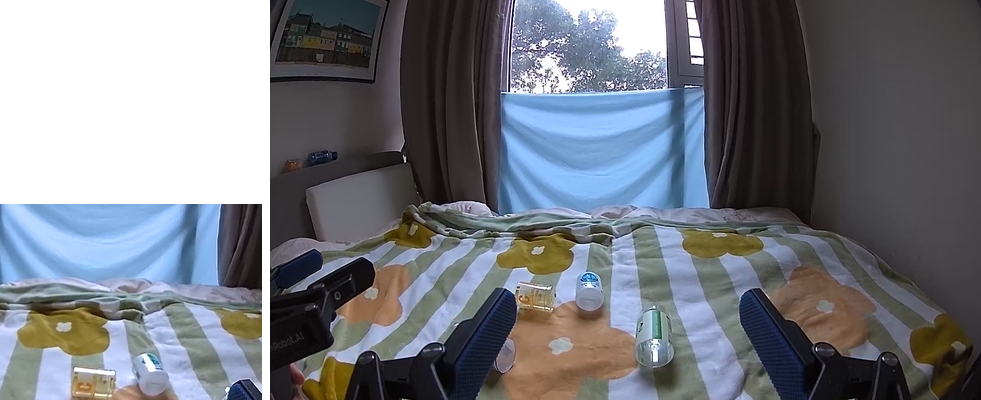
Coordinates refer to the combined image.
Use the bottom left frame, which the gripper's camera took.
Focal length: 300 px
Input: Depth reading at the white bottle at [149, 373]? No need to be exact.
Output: Maybe 21 inches.
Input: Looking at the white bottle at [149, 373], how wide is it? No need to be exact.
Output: roughly 2 inches
